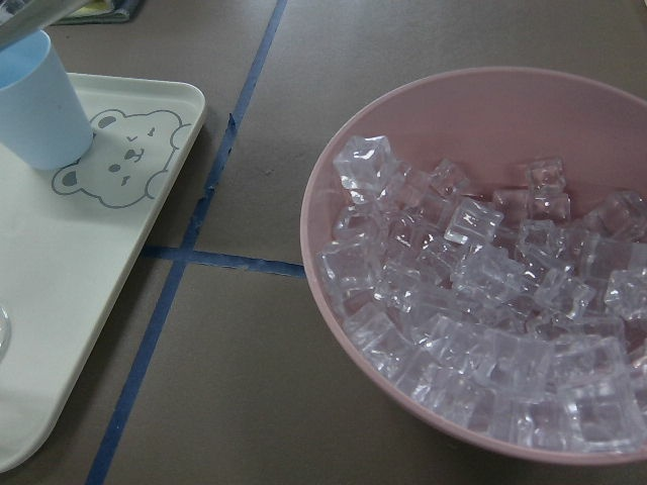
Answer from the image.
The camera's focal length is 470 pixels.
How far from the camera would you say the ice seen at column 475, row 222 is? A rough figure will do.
From where the picture was taken, the ice seen at column 475, row 222 is about 26 centimetres away.
